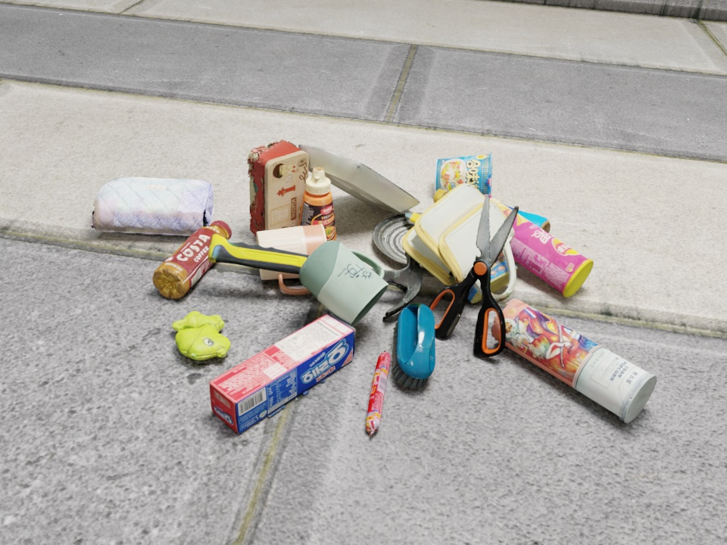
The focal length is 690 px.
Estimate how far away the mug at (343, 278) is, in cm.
98.9
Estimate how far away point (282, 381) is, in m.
0.88
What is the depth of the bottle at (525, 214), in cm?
125.5
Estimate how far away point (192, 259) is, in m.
1.08
